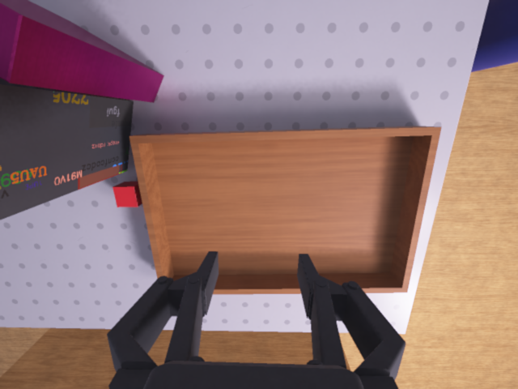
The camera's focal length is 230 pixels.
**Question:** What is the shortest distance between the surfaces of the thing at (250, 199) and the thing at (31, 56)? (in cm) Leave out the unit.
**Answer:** 3.3

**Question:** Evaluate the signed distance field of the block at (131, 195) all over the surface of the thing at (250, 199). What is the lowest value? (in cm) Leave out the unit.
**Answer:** 1.1

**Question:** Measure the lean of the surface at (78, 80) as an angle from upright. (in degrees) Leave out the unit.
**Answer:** 0

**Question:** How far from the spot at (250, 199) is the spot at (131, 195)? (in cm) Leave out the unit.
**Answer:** 13.8

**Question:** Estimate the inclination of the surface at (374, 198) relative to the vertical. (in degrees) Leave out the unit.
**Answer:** 90

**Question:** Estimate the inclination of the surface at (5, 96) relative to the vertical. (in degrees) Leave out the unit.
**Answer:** 0

